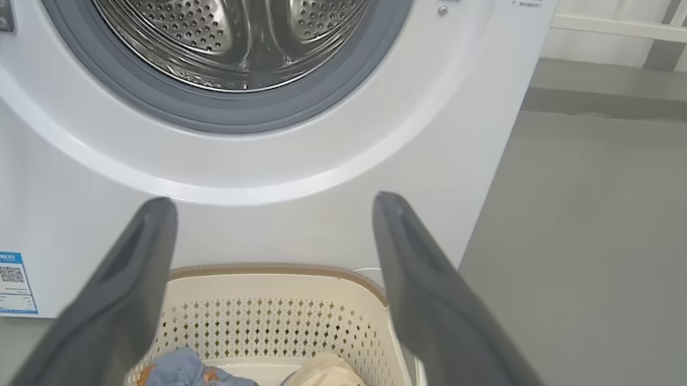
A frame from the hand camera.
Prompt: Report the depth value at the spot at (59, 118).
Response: Roughly 17.5 in from the viewpoint.

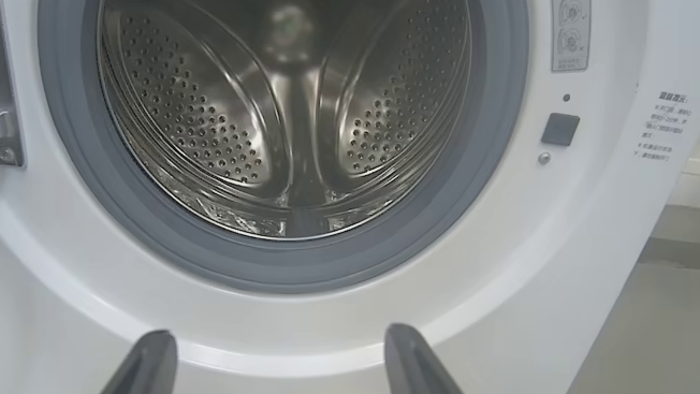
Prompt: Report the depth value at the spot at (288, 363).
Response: Roughly 18.1 in from the viewpoint.

